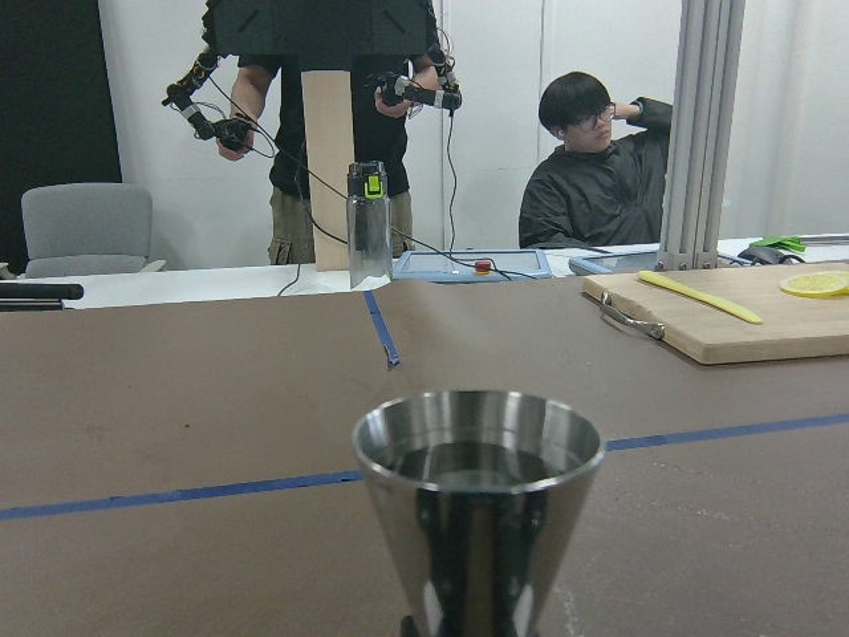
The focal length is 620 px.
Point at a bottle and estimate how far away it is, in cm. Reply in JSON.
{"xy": [369, 239], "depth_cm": 95.1}
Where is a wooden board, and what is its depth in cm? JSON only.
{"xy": [803, 328], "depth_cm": 50.0}
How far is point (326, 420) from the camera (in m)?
0.400
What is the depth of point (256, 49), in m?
1.174
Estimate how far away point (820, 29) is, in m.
2.371
